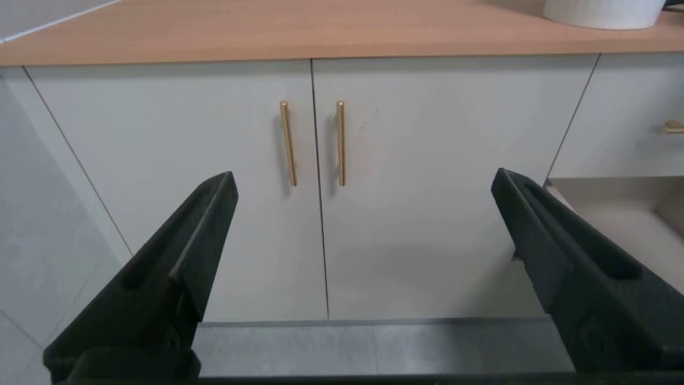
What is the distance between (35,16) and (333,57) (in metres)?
0.51

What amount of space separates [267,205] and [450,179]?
0.33 meters

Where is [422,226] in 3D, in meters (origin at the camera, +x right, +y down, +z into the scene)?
(0.164, 0.057, 0.687)

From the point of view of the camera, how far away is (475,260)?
759 millimetres

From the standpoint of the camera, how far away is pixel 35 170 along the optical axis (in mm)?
544

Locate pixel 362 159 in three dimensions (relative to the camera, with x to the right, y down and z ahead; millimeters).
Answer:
(39, -63, 582)

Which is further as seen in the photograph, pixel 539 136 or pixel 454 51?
pixel 539 136

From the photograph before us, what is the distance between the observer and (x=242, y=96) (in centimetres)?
50.5

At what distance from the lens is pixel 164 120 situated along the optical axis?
1.730ft

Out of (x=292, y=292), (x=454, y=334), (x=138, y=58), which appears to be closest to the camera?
(x=138, y=58)

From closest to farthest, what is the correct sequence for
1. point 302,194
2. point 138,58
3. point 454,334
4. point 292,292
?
point 138,58 → point 302,194 → point 292,292 → point 454,334

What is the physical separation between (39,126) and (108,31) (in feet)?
0.60

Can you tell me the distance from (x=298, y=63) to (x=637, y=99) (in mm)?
522

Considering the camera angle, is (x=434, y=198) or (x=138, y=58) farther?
(x=434, y=198)

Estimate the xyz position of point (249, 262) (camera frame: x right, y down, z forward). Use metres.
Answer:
(-0.192, 0.139, 0.742)

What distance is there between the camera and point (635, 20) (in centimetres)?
48.7

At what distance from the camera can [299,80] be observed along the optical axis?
492 millimetres

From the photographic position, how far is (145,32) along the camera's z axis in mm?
525

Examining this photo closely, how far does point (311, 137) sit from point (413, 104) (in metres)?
0.16

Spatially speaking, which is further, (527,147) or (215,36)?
(527,147)

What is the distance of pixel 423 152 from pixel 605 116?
0.29 meters

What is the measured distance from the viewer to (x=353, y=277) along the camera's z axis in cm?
78.8

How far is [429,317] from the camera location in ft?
2.96
